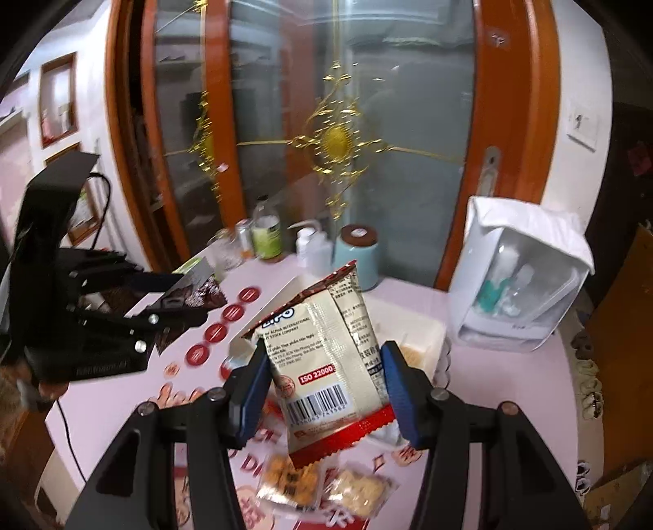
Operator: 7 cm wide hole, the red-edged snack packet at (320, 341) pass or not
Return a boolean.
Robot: True
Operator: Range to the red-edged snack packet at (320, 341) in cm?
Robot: Approximately 10.6 cm.
